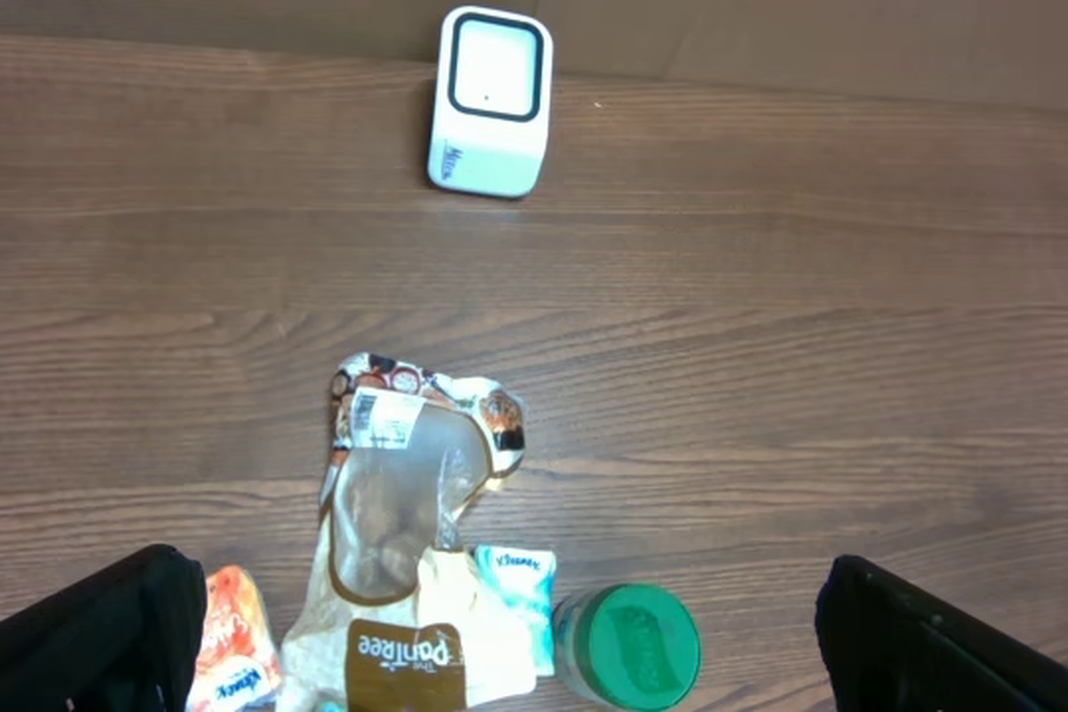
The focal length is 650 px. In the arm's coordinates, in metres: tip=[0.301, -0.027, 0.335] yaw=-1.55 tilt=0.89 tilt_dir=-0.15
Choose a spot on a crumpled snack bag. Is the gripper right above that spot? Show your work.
Crumpled snack bag: pixel (398, 495)
Where the gripper would land: (388, 624)
Error right in the picture: about 0.001 m
Error up in the picture: about 0.074 m
Picture right, in the arm's axes = (cos(yaw), sin(yaw)) = (cos(-1.55), sin(-1.55)) = (0.021, -1.000)
Picture up, in the arm's axes = (-sin(yaw), cos(yaw)) = (1.000, 0.021)
Move = error right * picture right + error up * picture up = 0.001 * (0.021, -1.000) + 0.074 * (1.000, 0.021) = (0.074, 0.001) m
New position = tip + move = (0.301, -0.027) + (0.074, 0.001) = (0.375, -0.026) m
Distance to move = sqrt(0.074^2 + 0.001^2) = 0.074 m
Lined up (within 0.02 m)? 0.074 >= 0.02, so no
